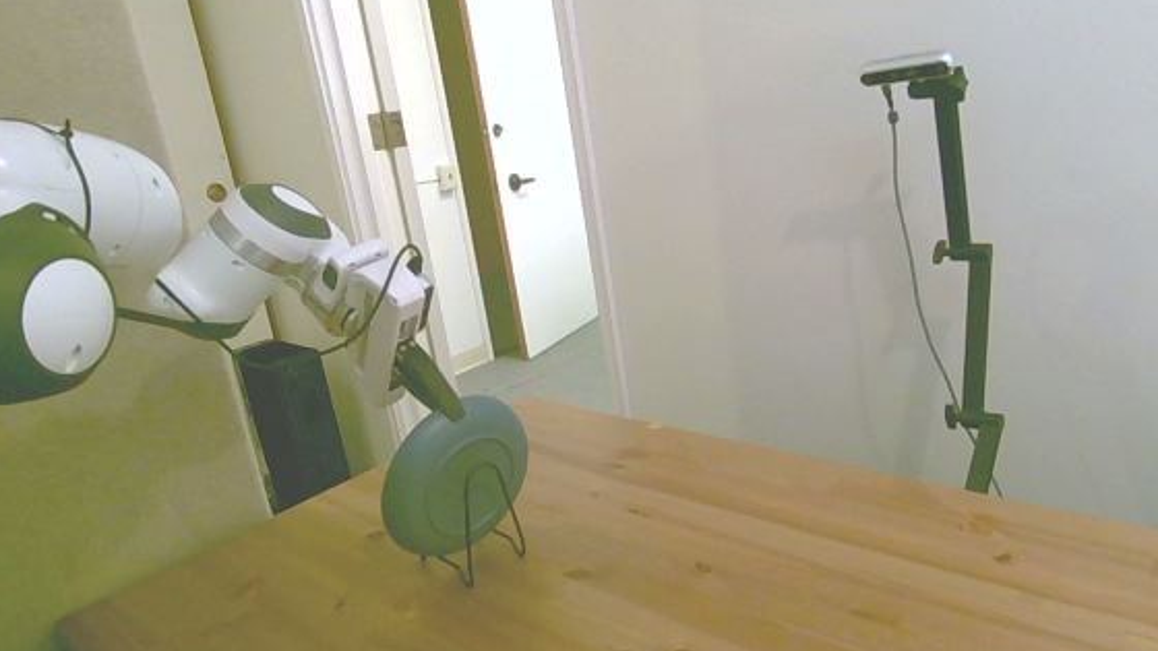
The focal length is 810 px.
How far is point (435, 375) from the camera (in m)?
0.876
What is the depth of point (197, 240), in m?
0.829
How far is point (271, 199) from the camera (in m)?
0.831
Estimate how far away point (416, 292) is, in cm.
83.8
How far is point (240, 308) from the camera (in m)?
0.850
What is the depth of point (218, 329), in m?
0.847
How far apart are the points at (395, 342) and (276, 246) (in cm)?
15.5
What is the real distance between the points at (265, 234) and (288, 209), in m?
0.035
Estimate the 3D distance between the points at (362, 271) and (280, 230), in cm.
9.2
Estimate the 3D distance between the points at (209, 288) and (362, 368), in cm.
18.6
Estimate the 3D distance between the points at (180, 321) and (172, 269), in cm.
6.0
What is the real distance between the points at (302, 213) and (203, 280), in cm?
11.7
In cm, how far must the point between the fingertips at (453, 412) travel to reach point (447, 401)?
1.4
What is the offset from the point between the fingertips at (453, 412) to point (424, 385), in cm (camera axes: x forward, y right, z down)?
-0.4, -3.0, -2.9
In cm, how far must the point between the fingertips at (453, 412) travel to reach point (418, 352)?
7.7
